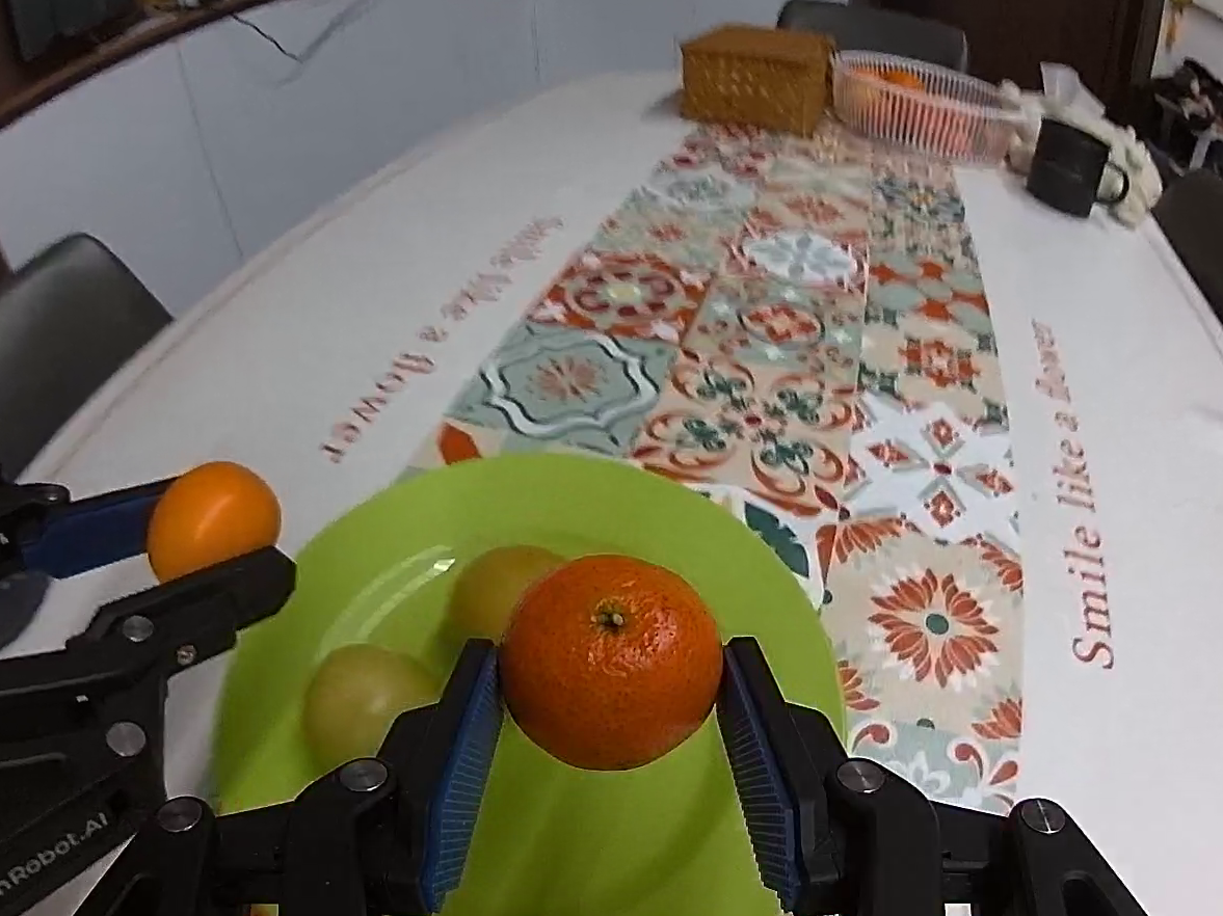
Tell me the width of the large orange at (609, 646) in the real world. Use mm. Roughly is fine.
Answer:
38
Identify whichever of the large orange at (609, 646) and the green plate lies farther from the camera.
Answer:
green plate
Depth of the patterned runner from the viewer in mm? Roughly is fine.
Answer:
360
